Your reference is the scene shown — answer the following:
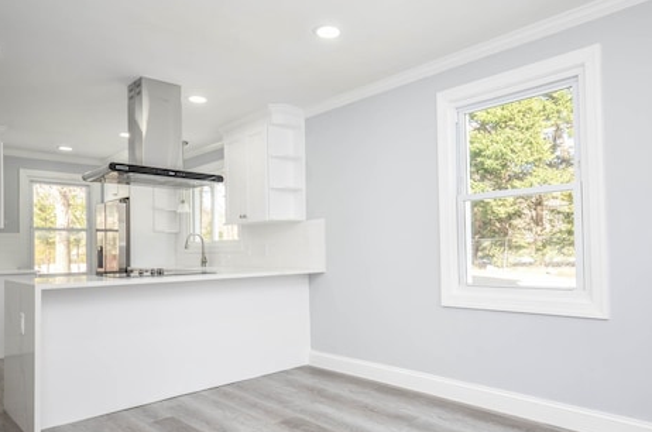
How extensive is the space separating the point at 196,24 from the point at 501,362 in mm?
2943

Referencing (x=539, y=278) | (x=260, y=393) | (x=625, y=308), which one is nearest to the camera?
(x=625, y=308)

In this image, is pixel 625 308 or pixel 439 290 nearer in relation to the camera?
pixel 625 308

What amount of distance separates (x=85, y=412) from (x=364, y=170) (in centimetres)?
279

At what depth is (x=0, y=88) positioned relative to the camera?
3948mm

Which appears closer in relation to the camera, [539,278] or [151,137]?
[539,278]

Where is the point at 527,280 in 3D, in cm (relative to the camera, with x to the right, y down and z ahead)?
(135, 43, 307)

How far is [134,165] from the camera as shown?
3583 millimetres

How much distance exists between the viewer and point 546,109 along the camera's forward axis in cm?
306

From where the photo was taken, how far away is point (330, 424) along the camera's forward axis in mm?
2896

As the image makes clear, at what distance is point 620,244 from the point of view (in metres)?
2.59

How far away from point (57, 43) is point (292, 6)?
5.29 feet

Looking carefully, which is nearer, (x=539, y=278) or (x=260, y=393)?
(x=539, y=278)

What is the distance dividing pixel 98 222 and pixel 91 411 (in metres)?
4.06

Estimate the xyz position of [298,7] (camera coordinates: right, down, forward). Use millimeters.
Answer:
(-158, -1203, 2753)

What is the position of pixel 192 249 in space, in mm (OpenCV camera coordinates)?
(-1823, 462, 6348)

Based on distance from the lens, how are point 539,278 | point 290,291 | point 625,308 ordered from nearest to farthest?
point 625,308 < point 539,278 < point 290,291

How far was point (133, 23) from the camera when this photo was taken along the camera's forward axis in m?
2.88

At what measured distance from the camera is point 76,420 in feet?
9.95

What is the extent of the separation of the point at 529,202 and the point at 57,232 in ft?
19.8

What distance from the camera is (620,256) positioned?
258cm

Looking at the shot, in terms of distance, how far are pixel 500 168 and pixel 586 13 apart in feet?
3.41

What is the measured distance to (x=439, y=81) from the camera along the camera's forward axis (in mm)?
3558
